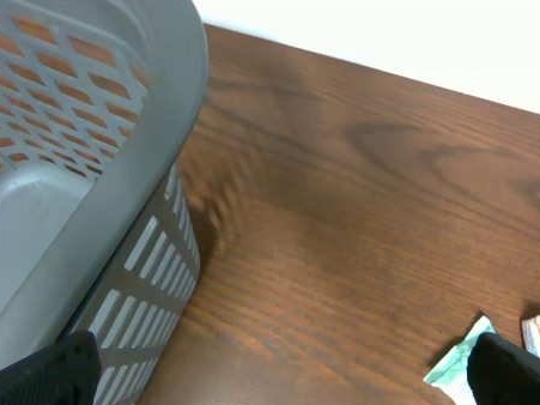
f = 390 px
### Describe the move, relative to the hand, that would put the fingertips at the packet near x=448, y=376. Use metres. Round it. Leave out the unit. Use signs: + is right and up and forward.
+0.15, -0.20, +0.17

